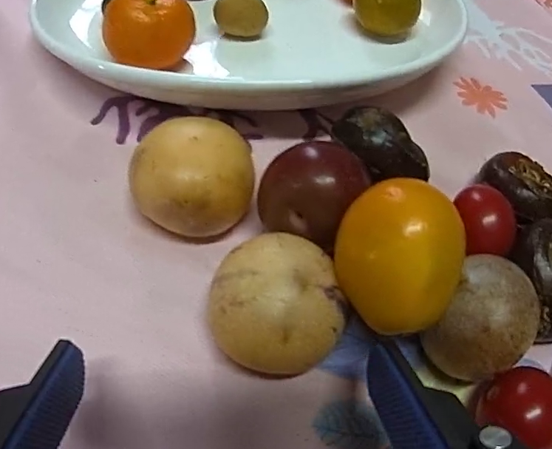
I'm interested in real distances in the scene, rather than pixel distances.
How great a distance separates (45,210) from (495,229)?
172 mm

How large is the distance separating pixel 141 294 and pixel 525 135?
0.681ft

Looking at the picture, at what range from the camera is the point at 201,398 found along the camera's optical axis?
0.426ft

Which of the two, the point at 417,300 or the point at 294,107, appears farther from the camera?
the point at 294,107

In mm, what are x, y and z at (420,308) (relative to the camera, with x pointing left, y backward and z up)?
(-38, -113, -21)

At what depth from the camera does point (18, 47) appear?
0.23 metres

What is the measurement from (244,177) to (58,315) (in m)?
0.08

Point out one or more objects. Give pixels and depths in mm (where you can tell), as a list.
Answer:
- plum [313,194]: 142 mm
- white oval plate [298,72]
- yellow-orange fruit [400,254]: 110 mm

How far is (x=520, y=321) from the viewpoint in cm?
11.6

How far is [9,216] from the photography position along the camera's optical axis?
0.16 m

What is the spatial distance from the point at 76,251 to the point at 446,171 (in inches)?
6.29

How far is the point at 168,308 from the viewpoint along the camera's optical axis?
0.15 m

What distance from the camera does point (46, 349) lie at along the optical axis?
0.13 meters

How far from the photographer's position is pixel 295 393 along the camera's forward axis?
134 mm

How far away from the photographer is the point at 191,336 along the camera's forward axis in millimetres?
142

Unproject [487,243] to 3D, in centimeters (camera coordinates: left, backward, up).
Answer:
(-7.6, -15.0, -0.7)

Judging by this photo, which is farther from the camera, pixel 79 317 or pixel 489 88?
pixel 489 88

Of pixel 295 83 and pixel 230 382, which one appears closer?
pixel 230 382
